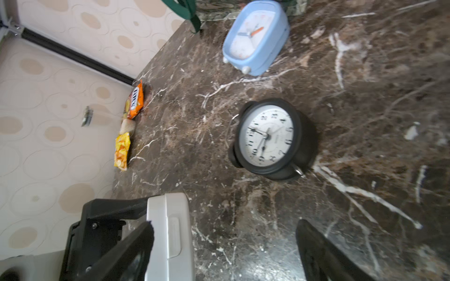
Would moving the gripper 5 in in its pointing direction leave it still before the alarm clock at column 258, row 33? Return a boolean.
True

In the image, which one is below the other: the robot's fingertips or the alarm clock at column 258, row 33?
The robot's fingertips.

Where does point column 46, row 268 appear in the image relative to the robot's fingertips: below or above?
Below.

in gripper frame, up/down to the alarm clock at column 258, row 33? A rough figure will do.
Up by 4 in.

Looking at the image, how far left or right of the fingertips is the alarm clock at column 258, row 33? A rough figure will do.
Right by 2 in.

